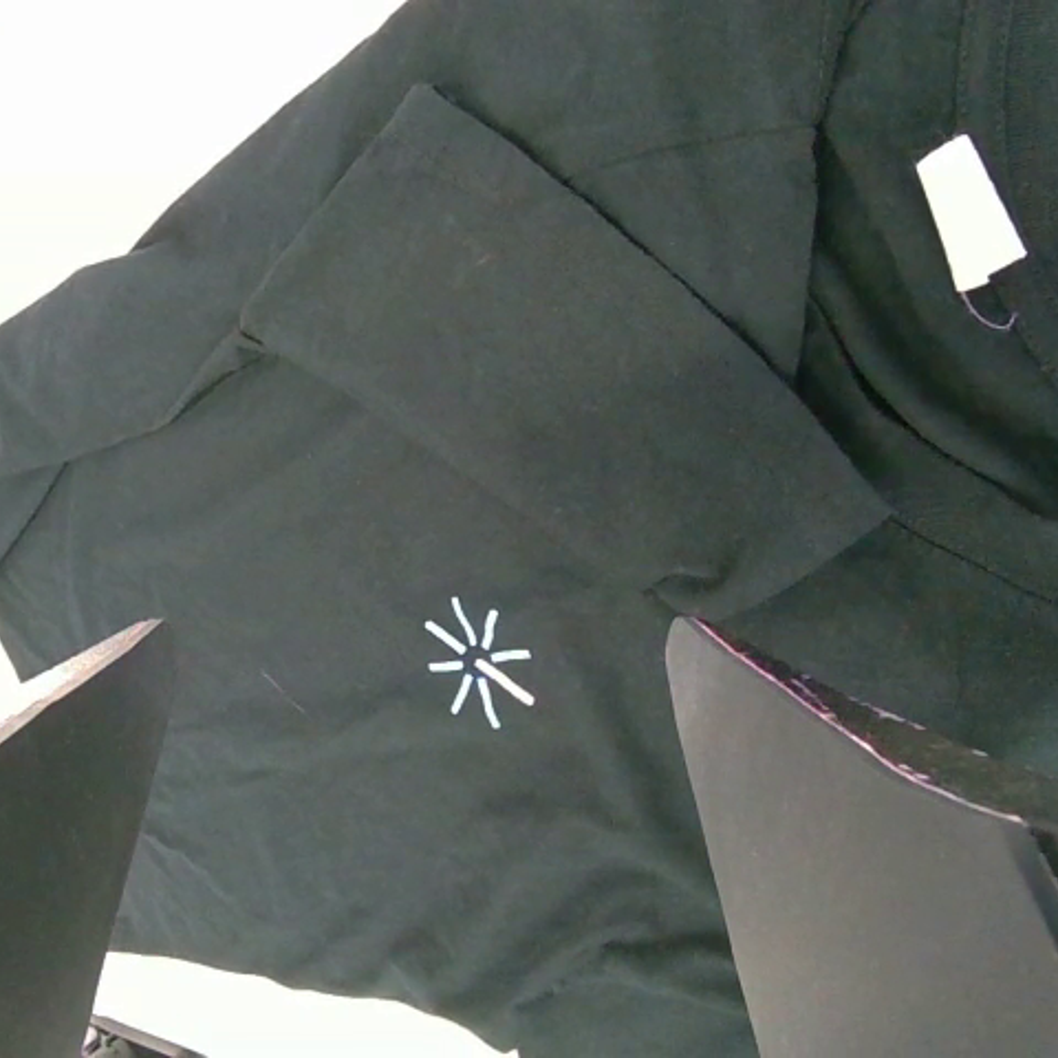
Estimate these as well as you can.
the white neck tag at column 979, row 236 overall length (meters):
0.030
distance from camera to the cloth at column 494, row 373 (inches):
11.7
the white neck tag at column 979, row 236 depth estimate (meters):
0.193
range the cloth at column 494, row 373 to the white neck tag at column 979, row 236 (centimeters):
14.6
